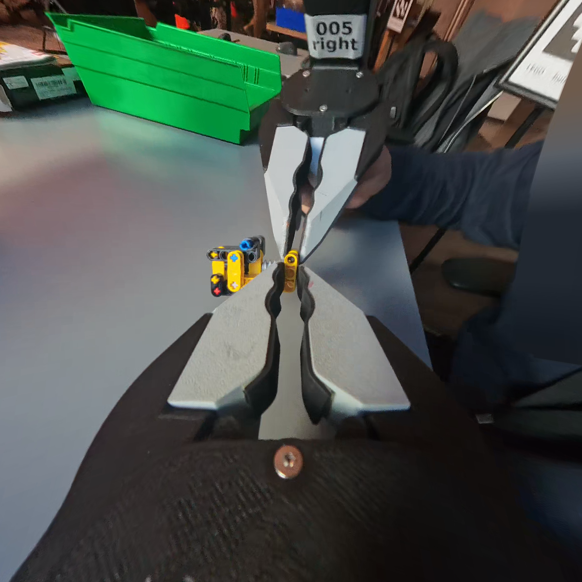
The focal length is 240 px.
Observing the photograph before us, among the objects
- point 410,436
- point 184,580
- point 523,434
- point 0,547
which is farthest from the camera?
point 523,434

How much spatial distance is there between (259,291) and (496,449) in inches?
9.90

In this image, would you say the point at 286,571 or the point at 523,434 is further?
the point at 523,434

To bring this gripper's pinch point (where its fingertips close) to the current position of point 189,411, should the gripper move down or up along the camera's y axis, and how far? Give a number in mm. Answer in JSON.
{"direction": "down", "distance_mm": 46}

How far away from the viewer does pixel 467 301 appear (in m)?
1.365

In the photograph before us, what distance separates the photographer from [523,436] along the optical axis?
20.0cm

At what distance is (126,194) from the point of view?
0.925 ft

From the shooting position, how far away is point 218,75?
34.1 cm

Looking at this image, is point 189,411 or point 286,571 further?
point 189,411

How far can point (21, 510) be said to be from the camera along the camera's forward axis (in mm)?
118

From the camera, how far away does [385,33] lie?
8.697 ft

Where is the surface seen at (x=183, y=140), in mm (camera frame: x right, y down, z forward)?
(-173, -243, 394)

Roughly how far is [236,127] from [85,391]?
40.3 centimetres

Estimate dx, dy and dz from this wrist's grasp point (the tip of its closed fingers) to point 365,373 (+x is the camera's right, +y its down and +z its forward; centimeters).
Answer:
(2.2, 3.9, -8.0)

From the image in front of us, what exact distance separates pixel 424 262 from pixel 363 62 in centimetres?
156.2

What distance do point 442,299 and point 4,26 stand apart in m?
5.683

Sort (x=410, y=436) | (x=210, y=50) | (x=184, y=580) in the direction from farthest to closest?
(x=210, y=50) → (x=410, y=436) → (x=184, y=580)

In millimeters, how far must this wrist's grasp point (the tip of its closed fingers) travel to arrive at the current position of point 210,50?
580

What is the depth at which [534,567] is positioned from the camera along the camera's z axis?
0.133 feet

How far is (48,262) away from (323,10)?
0.277m

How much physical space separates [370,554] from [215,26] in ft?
18.058

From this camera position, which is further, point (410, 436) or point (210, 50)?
point (210, 50)

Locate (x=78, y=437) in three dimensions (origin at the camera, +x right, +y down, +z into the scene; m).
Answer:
(-0.120, 0.083, 0.138)

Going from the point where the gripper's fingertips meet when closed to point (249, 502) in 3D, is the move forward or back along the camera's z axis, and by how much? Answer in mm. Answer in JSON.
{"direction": "back", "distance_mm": 108}

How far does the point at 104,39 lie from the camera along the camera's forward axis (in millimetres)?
339

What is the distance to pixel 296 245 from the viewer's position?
27.5cm

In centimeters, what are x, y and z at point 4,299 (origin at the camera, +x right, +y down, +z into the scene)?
(-21.2, 0.6, 18.1)
